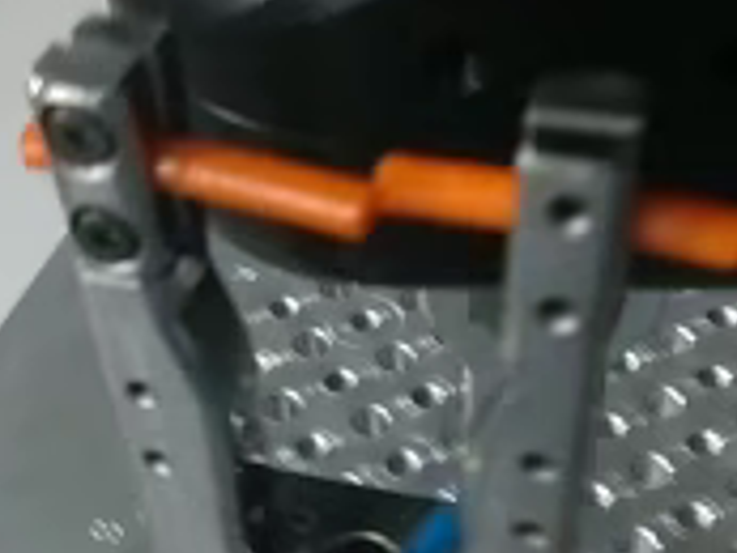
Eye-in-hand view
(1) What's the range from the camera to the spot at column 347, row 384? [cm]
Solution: 29.0
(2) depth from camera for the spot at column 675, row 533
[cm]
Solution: 25.1
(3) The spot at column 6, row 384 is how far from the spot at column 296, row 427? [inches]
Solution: 2.7
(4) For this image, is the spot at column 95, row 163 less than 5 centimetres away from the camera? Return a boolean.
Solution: false
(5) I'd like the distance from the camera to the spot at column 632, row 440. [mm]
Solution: 270
